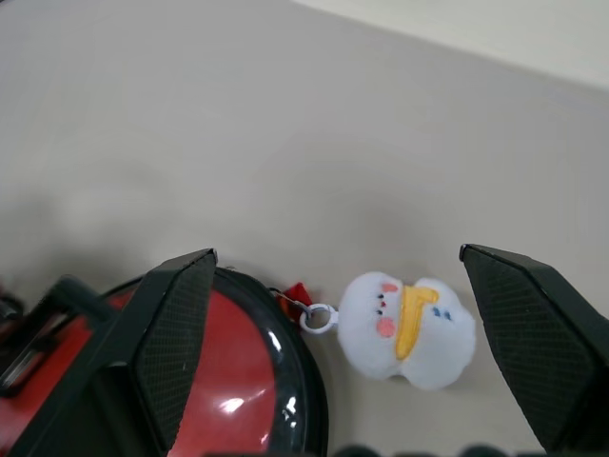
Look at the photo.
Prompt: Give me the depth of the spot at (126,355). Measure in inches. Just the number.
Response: 2.3

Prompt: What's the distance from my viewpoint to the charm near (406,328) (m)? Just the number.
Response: 0.190

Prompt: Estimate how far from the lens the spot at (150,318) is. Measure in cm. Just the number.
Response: 6.4

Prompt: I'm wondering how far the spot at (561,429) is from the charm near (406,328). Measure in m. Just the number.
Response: 0.125

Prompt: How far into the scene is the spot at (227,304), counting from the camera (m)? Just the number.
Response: 0.238

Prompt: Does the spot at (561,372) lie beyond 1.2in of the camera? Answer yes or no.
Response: Yes.

